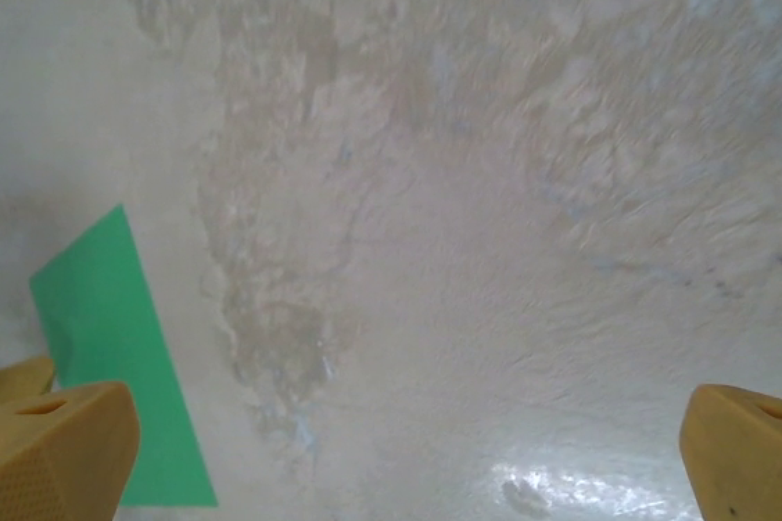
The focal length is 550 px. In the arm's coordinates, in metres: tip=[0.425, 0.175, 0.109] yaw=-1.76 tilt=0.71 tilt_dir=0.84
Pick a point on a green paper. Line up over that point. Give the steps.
Green paper: at (92, 297)
Going straight down, the gripper lands at: (592, 288)
Gap right in the picture ≈ -0.356 m
Gap up in the picture ≈ -0.064 m
Picture right, in the arm's axes = (cos(yaw), sin(yaw)) = (cos(-1.76), sin(-1.76)) = (-0.188, -0.982)
Picture up, in the arm's axes = (-sin(yaw), cos(yaw)) = (0.982, -0.188)
Move = gap right × picture right + gap up × picture up = -0.356 × (-0.188, -0.982) + (-0.064) × (0.982, -0.188) = (0.004, 0.362) m
Target = tip + move = (0.425, 0.175) + (0.004, 0.362) = (0.429, 0.537) m
Distance to move = √(0.004² + 0.362²) = 0.362 m
Lined up to begin with (within 0.02 m)? 0.362 ≥ 0.02, so no
